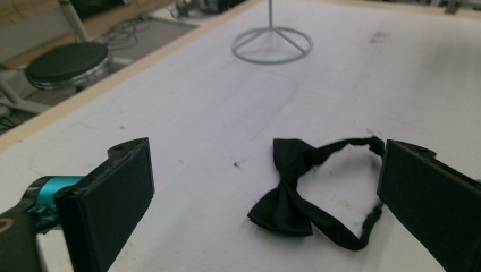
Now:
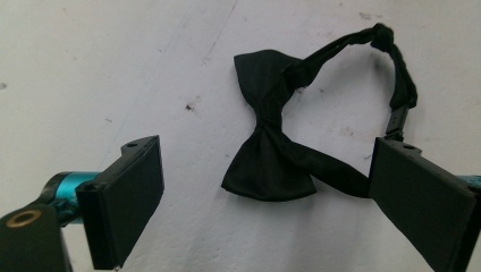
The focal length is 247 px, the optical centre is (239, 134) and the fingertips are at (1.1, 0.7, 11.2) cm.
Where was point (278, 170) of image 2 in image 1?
[288, 213]
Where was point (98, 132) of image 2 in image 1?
[171, 167]
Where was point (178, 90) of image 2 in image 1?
[231, 152]
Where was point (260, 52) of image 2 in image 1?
[291, 140]
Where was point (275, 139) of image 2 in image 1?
[290, 194]
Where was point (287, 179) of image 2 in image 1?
[294, 220]
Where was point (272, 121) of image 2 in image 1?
[290, 182]
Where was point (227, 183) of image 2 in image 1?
[251, 214]
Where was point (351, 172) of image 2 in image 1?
[343, 229]
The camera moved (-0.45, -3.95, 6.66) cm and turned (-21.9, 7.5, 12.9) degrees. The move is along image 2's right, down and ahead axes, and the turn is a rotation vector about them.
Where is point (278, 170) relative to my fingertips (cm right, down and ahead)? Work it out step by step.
Same point in image 1: (288, 213)
Lens distortion: small
With the camera's turn undone = (288, 213) rotated by (21.9, -7.5, -12.9) degrees = (259, 108)
Disparity in y = 108 - 170 = -62 px
Pixels from centre = 108 - 134 = -26 px
Depth = (focal length × move down - pixels from centre × move ahead) / disparity = (247 × (-3.95) - (-26) × 6.66) / (-62) = (-975.65 - (-173.16)) / (-62) = -802.49 / (-62) = 12.9 cm
Right of the camera = (x - centre x) × depth / focal length = (278 - 239) × 12.9 / 247 = 2.0 cm
Down from the camera = (y - centre y) × depth / focal length = (170 - 134) × 12.9 / 247 = 1.9 cm
Offset = (right, down, depth) - fingertips = (2.0, 1.9, 12.9) - (1.1, 0.7, 11.2) = (0.9, 1.2, 1.7) cm
Between the fingers? maybe
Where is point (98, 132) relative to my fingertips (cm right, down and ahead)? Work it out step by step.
Same point in image 1: (171, 167)
Lens distortion: small
With the camera's turn undone = (171, 167) rotated by (21.9, -7.5, -12.9) degrees = (132, 90)
Disparity in y = 90 - 132 = -42 px
Pixels from centre = 90 - 134 = -44 px
Depth = (focal length × move down - pixels from centre × move ahead) / disparity = (247 × (-3.95) - (-44) × 6.66) / (-42) = (-975.65 - (-293.04)) / (-42) = -682.61 / (-42) = 16.3 cm
Right of the camera = (x - centre x) × depth / focal length = (98 - 239) × 16.3 / 247 = -9.3 cm
Down from the camera = (y - centre y) × depth / focal length = (132 - 134) × 16.3 / 247 = -0.1 cm
Offset = (right, down, depth) - fingertips = (-9.3, -0.1, 16.3) - (1.1, 0.7, 11.2) = (-10.4, -0.8, 5.1) cm
Between the fingers? no
